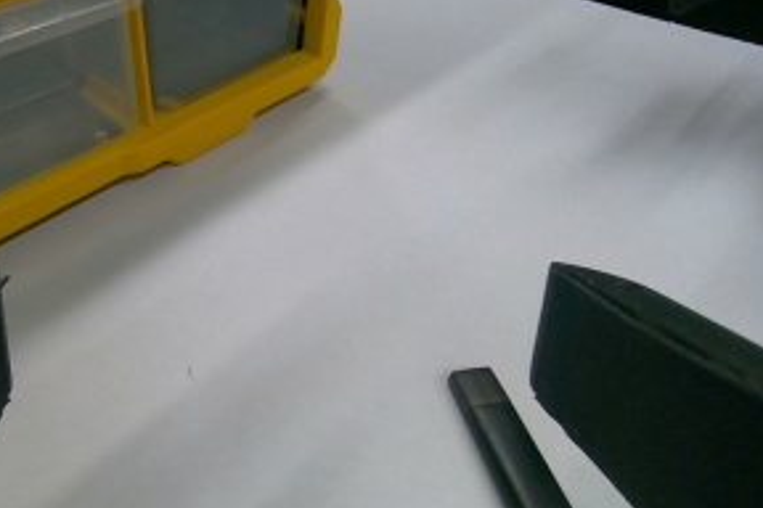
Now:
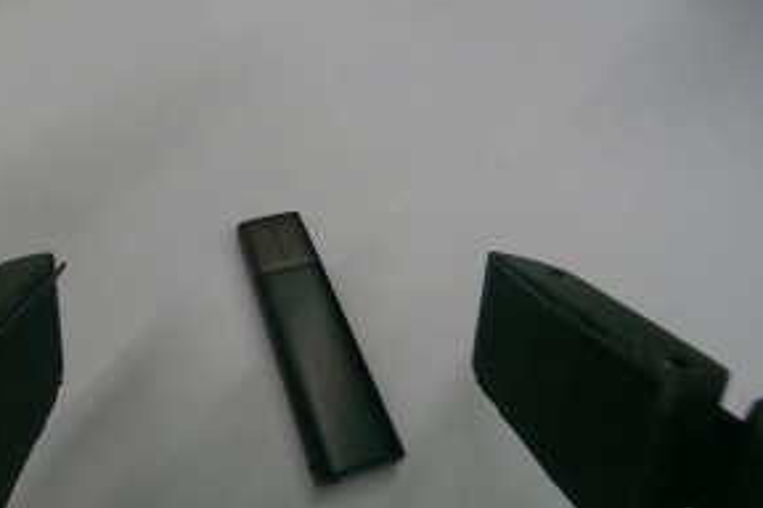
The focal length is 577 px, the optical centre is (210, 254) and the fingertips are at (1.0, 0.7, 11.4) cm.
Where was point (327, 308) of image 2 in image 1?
[520, 434]
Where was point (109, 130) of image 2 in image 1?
[350, 300]
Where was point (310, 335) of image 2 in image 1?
[510, 449]
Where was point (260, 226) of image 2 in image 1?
[466, 375]
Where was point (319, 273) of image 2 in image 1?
[511, 410]
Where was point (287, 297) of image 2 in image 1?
[490, 424]
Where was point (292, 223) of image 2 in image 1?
[488, 375]
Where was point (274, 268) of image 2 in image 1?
[478, 403]
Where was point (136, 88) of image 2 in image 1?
[363, 271]
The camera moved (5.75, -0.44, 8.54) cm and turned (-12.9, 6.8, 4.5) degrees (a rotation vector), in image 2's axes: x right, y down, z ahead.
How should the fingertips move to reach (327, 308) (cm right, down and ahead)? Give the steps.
Match in image 1: (520, 434)
Lens distortion: small
Corrected for the turn = (520, 434) rotated by (12.9, -6.8, -4.5) degrees = (434, 273)
Parallax in x = 434 − 327 = 107 px
Pixels from centre = 434 − 210 = 224 px
Depth = (focal length × move right − pixels from centre × move ahead) ÷ parallax = (577 × 5.75 − 224 × 8.54) ÷ 107 = (3317.75 − 1912.96) ÷ 107 = 1404.79 ÷ 107 = 13.1 cm
Right of the camera = (x − centre x) × depth ÷ focal length = (327 − 210) × 13.1 ÷ 577 = 2.7 cm
Down from the camera = (y − centre y) × depth ÷ focal length = (308 − 254) × 13.1 ÷ 577 = 1.2 cm
Offset = (right, down, depth) − fingertips = (2.7, 1.2, 13.1) − (1.0, 0.7, 11.4) = (1.7, 0.5, 1.7) cm
Would the fingertips close on that exact spot? no
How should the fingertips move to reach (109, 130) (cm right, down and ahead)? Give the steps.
Match in image 1: (350, 300)
Lens distortion: small
Corrected for the turn = (350, 300) rotated by (12.9, -6.8, -4.5) degrees = (278, 161)
Parallax in x = 278 − 109 = 169 px
Pixels from centre = 278 − 210 = 68 px
Depth = (focal length × move right − pixels from centre × move ahead) ÷ parallax = (577 × 5.75 − 68 × 8.54) ÷ 169 = (3317.75 − 580.72) ÷ 169 = 2737.03 ÷ 169 = 16.2 cm
Right of the camera = (x − centre x) × depth ÷ focal length = (109 − 210) × 16.2 ÷ 577 = -2.8 cm
Down from the camera = (y − centre y) × depth ÷ focal length = (130 − 254) × 16.2 ÷ 577 = -3.5 cm
Offset = (right, down, depth) − fingertips = (-2.8, -3.5, 16.2) − (1.0, 0.7, 11.4) = (-3.8, -4.2, 4.8) cm
Would the fingertips close on that exact spot? no
